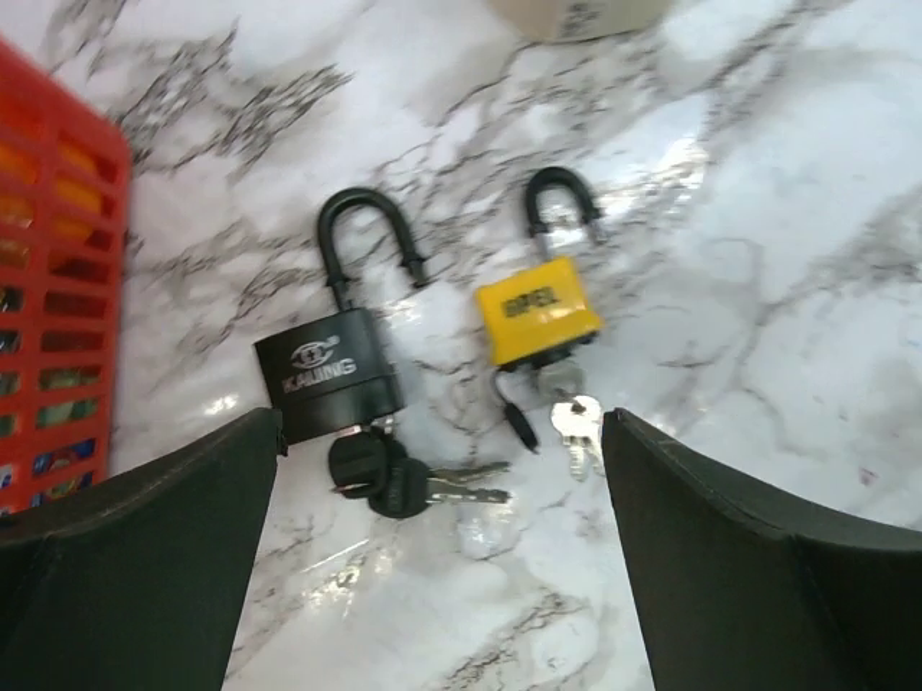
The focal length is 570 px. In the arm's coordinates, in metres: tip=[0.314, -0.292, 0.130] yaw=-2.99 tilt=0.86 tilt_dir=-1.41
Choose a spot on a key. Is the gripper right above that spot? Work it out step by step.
Key: pixel (578, 416)
Spot straight below the gripper: (454, 389)
Offset right in the picture ≈ 0.057 m
Offset up in the picture ≈ -0.013 m
Picture right, in the arm's axes = (cos(yaw), sin(yaw)) = (cos(-2.99), sin(-2.99)) = (-0.989, -0.151)
Picture up, in the arm's axes = (-sin(yaw), cos(yaw)) = (0.151, -0.989)
Move = offset right × picture right + offset up × picture up = 0.057 × (-0.989, -0.151) + (-0.013) × (0.151, -0.989) = (-0.058, 0.004) m
Target = tip + move = (0.314, -0.292) + (-0.058, 0.004) = (0.256, -0.288) m
Length of the move = √((-0.058)² + 0.004²) = 0.058 m
Lined up (within 0.02 m)? 0.058 ≥ 0.02, so no
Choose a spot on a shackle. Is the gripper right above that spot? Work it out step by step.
Shackle: pixel (353, 197)
Spot straight below the gripper: (454, 389)
Offset right in the picture ≈ -0.044 m
Offset up in the picture ≈ 0.086 m
Picture right, in the arm's axes = (cos(yaw), sin(yaw)) = (cos(-2.99), sin(-2.99)) = (-0.989, -0.151)
Picture up, in the arm's axes = (-sin(yaw), cos(yaw)) = (0.151, -0.989)
Move = offset right × picture right + offset up × picture up = -0.044 × (-0.989, -0.151) + 0.086 × (0.151, -0.989) = (0.057, -0.078) m
Target = tip + move = (0.314, -0.292) + (0.057, -0.078) = (0.371, -0.370) m
Length of the move = √(0.057² + (-0.078)²) = 0.097 m
Lined up (within 0.02 m)? 0.097 ≥ 0.02, so no
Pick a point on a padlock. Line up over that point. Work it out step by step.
Padlock: pixel (539, 315)
Spot straight below the gripper: (454, 389)
Offset right in the picture ≈ 0.035 m
Offset up in the picture ≈ 0.032 m
Picture right, in the arm's axes = (cos(yaw), sin(yaw)) = (cos(-2.99), sin(-2.99)) = (-0.989, -0.151)
Picture up, in the arm's axes = (-sin(yaw), cos(yaw)) = (0.151, -0.989)
Move = offset right × picture right + offset up × picture up = 0.035 × (-0.989, -0.151) + 0.032 × (0.151, -0.989) = (-0.030, -0.037) m
Target = tip + move = (0.314, -0.292) + (-0.030, -0.037) = (0.284, -0.329) m
Length of the move = √((-0.030)² + (-0.037)²) = 0.048 m
Lined up before the move (within 0.02 m)? 0.048 ≥ 0.02, so no
